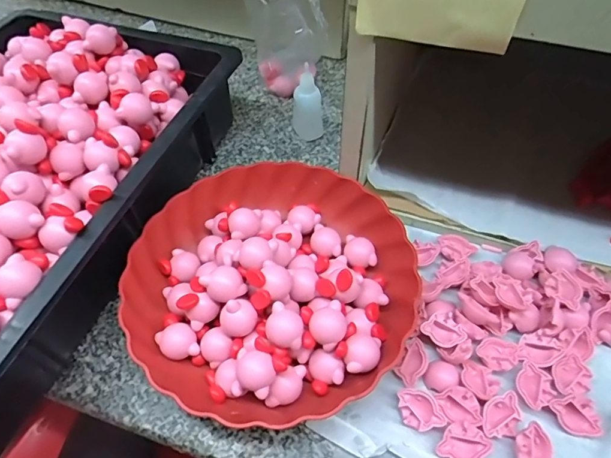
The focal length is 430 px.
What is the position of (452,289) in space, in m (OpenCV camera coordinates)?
(0.135, 0.056, 0.393)

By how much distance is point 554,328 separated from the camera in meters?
0.348

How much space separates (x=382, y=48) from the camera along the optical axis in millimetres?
306

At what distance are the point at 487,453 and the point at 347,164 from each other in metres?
0.259

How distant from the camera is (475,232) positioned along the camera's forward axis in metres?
0.420

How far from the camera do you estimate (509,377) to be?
35.1 centimetres

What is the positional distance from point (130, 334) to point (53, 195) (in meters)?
0.133

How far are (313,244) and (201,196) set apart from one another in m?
0.122

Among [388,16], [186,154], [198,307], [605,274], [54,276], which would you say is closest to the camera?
[388,16]

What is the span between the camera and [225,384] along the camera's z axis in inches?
12.95

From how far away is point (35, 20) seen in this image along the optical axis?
53.9 centimetres

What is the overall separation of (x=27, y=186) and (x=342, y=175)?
0.868 ft

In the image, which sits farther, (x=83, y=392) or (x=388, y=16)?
(x=83, y=392)

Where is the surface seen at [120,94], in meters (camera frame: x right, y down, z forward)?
(-0.173, -0.126, 0.405)

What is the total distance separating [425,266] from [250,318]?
0.175 meters

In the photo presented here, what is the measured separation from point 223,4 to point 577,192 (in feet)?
1.777

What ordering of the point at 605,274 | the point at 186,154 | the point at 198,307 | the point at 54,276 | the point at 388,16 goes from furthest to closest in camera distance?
1. the point at 186,154
2. the point at 605,274
3. the point at 198,307
4. the point at 54,276
5. the point at 388,16

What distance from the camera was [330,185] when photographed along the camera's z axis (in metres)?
0.432

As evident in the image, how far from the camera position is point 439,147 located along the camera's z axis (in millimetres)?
480

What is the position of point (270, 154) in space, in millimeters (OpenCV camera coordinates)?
(-41, -88, 513)

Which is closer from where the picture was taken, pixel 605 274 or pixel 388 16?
pixel 388 16

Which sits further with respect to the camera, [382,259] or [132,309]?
[382,259]

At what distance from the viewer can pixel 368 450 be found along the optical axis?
31.7 cm
